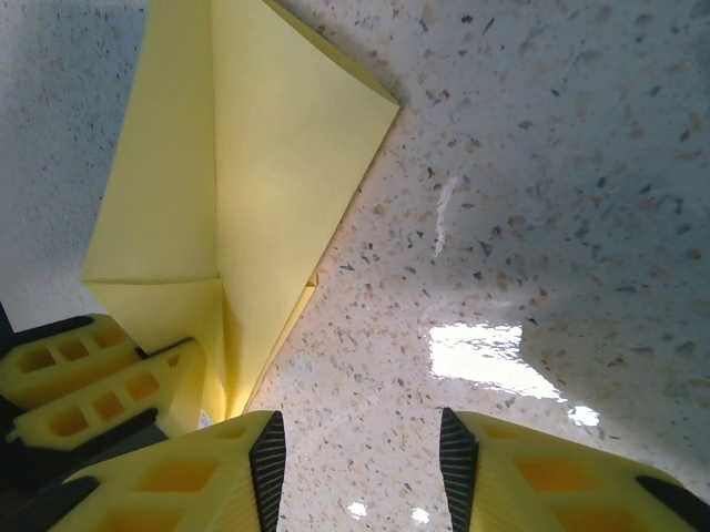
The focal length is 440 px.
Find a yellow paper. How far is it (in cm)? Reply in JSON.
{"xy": [255, 126], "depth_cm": 12.9}
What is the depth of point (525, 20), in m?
0.079
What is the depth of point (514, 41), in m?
0.081
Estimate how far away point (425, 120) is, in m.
0.098
